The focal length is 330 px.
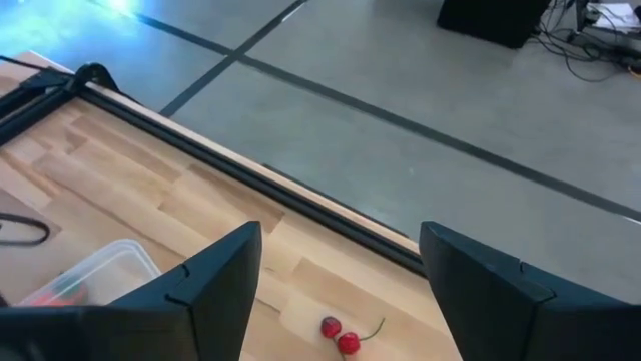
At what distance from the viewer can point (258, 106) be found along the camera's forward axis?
1913mm

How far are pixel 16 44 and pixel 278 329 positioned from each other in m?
2.802

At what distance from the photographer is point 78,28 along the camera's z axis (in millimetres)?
2268

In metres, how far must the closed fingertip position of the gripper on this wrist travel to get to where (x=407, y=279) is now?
0.359

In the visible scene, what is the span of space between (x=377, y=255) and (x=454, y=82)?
6.797ft

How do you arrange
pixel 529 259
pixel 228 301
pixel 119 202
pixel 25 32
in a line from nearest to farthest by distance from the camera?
pixel 228 301, pixel 119 202, pixel 529 259, pixel 25 32

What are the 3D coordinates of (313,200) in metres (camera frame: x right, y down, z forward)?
(-0.007, 0.027, 0.483)

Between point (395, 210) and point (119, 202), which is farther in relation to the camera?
point (395, 210)

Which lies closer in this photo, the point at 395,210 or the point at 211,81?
the point at 395,210

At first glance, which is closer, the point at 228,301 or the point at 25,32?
the point at 228,301

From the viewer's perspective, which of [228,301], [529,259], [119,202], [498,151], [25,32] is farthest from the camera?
[25,32]

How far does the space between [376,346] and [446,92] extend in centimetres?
204.4

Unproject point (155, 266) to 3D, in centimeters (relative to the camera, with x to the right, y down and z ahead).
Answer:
(-21.3, 11.0, 42.3)

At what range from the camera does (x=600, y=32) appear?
8.402 feet

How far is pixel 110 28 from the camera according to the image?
230.3 cm

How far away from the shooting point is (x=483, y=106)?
206.5 centimetres

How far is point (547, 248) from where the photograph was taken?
4.959ft

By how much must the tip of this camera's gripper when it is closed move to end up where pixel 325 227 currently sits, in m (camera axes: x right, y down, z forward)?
(-0.002, 0.047, 0.362)

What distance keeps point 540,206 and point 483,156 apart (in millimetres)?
376

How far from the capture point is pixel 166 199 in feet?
1.594

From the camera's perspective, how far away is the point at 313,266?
1.432 feet

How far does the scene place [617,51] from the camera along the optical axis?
247.7cm

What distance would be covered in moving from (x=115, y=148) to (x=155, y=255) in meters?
0.216

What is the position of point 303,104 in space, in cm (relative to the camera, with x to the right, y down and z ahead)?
(-8.9, -45.6, 194.5)

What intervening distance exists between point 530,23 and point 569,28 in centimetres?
66.2

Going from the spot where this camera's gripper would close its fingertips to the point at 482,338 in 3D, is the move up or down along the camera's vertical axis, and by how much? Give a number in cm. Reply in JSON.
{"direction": "down", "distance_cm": 1.8}

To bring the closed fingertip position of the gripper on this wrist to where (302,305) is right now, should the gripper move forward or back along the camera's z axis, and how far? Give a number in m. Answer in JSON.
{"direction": "forward", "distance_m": 0.297}
